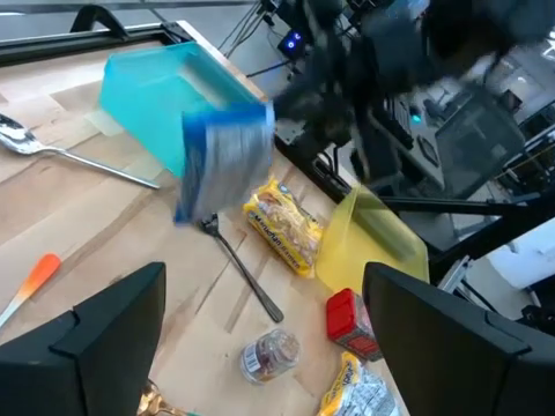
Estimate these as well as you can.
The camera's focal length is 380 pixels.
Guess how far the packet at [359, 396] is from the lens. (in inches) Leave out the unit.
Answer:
15.8
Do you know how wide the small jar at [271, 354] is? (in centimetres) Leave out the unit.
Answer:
3.8
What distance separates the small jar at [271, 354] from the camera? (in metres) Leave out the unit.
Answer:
0.361
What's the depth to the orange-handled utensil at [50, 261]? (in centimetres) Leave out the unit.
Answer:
33.0
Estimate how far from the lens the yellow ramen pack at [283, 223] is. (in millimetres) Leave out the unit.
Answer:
530
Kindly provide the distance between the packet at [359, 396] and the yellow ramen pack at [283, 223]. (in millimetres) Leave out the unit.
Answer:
233
